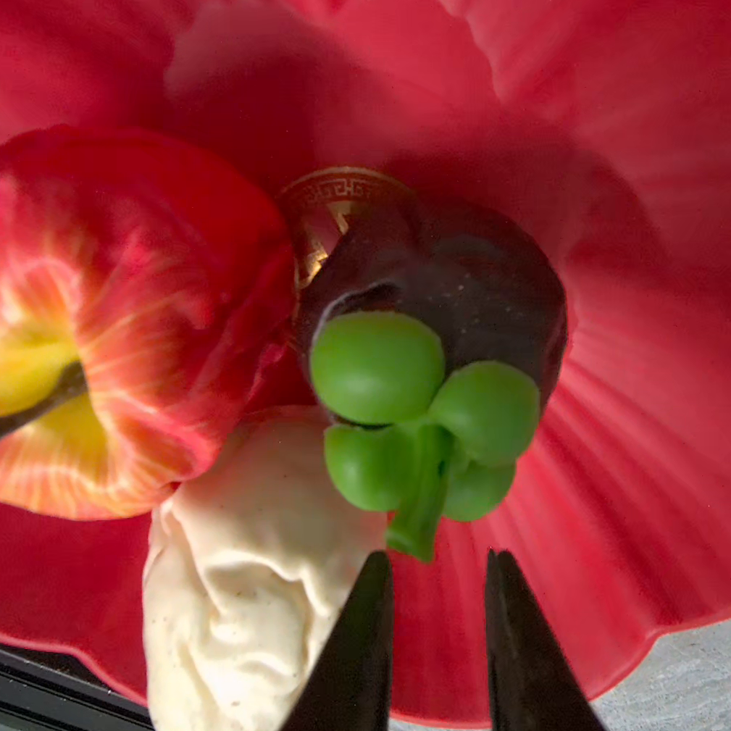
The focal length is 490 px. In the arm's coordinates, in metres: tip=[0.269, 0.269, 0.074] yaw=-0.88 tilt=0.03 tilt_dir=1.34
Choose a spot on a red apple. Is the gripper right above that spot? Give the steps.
Red apple: pixel (69, 322)
Where the gripper would land: (435, 372)
Gap right in the picture ≈ -0.057 m
Gap up in the picture ≈ 0.051 m
Picture right, in the arm's axes = (cos(yaw), sin(yaw)) = (cos(-0.88), sin(-0.88)) = (0.637, -0.771)
Picture up, in the arm's axes = (-sin(yaw), cos(yaw)) = (0.771, 0.637)
Move = gap right × picture right + gap up × picture up = -0.057 × (0.637, -0.771) + 0.051 × (0.771, 0.637) = (0.003, 0.076) m
Target = tip + move = (0.269, 0.269) + (0.003, 0.076) = (0.272, 0.345) m
Length of the move = √(0.003² + 0.076²) = 0.076 m
Lined up (within 0.02 m)? 0.076 ≥ 0.02, so no
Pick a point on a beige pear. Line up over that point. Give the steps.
Beige pear: pixel (241, 587)
Where the gripper would land: (435, 372)
Gap right in the picture ≈ -0.041 m
Gap up in the picture ≈ -0.012 m
Picture right, in the arm's axes = (cos(yaw), sin(yaw)) = (cos(-0.88), sin(-0.88)) = (0.637, -0.771)
Picture up, in the arm's axes = (-sin(yaw), cos(yaw)) = (0.771, 0.637)
Move = gap right × picture right + gap up × picture up = -0.041 × (0.637, -0.771) + (-0.012) × (0.771, 0.637) = (-0.035, 0.024) m
Target = tip + move = (0.269, 0.269) + (-0.035, 0.024) = (0.234, 0.293) m
Length of the move = √((-0.035)² + 0.024²) = 0.042 m
Already lined up (within 0.02 m)? 0.042 ≥ 0.02, so no
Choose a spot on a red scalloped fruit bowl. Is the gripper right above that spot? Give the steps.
Red scalloped fruit bowl: pixel (701, 96)
Where the gripper would land: (435, 372)
Gap right in the picture ≈ 0.054 m
Gap up in the picture ≈ 0.078 m
Picture right, in the arm's axes = (cos(yaw), sin(yaw)) = (cos(-0.88), sin(-0.88)) = (0.637, -0.771)
Picture up, in the arm's axes = (-sin(yaw), cos(yaw)) = (0.771, 0.637)
Move = gap right × picture right + gap up × picture up = 0.054 × (0.637, -0.771) + 0.078 × (0.771, 0.637) = (0.095, 0.008) m
Target = tip + move = (0.269, 0.269) + (0.095, 0.008) = (0.364, 0.277) m
Length of the move = √(0.095² + 0.008²) = 0.095 m
Lined up (within 0.02 m)? 0.095 ≥ 0.02, so no
